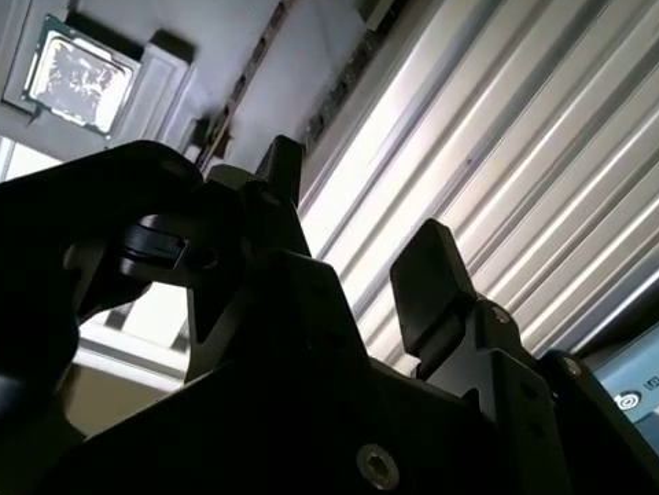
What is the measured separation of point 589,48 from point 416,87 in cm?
7.7

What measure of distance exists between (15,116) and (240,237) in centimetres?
16.8

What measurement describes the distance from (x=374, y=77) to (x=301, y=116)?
3.5 cm

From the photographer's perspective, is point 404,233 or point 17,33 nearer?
point 17,33

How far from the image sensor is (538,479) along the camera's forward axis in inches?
2.83

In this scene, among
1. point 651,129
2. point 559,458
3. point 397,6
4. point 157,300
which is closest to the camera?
point 559,458

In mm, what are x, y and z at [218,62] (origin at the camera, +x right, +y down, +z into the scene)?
(-45, -76, 219)

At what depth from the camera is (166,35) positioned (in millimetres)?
211

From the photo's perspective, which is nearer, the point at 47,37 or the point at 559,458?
the point at 559,458

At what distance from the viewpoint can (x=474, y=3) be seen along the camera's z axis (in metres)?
0.22

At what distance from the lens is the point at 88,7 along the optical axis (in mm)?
204

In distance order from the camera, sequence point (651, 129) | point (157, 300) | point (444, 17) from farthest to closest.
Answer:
point (157, 300)
point (651, 129)
point (444, 17)

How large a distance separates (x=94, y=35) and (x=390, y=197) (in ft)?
0.49

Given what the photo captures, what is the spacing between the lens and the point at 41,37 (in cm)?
20.1

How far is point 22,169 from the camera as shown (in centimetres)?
24.8

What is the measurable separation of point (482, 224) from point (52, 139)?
20.9cm

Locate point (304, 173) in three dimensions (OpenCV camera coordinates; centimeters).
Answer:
(-1.2, -3.5, 25.3)

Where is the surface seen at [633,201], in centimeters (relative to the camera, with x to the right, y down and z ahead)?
(15.8, -2.4, 27.9)

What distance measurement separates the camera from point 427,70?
0.23 m

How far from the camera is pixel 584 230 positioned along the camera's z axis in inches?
11.35

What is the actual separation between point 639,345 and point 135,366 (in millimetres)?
288

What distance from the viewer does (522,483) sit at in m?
0.07
